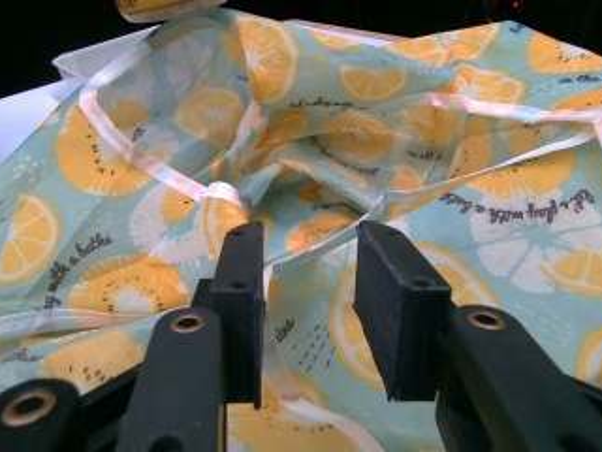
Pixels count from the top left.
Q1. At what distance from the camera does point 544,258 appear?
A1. 143mm

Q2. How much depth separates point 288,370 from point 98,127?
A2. 30mm

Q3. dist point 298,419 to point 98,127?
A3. 138mm

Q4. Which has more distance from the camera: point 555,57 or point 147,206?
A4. point 555,57

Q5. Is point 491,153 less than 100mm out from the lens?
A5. no

